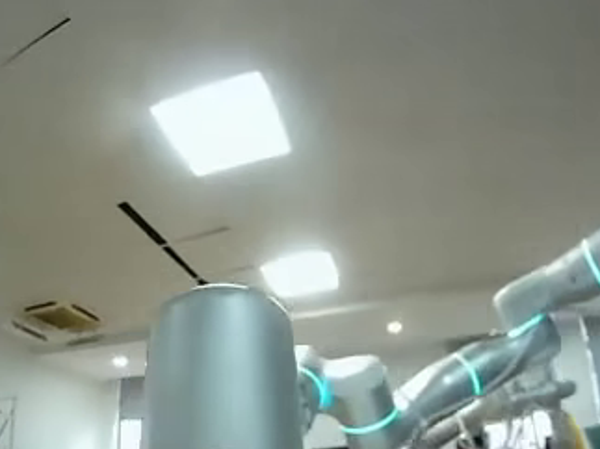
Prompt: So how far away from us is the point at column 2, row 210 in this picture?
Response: roughly 223.8 centimetres

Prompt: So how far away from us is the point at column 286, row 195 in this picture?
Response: roughly 265.4 centimetres

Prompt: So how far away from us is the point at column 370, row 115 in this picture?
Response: roughly 216.1 centimetres

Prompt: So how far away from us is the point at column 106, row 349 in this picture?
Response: roughly 433.5 centimetres

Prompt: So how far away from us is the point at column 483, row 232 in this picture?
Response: roughly 314.8 centimetres

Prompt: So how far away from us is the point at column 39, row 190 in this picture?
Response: roughly 218.9 centimetres

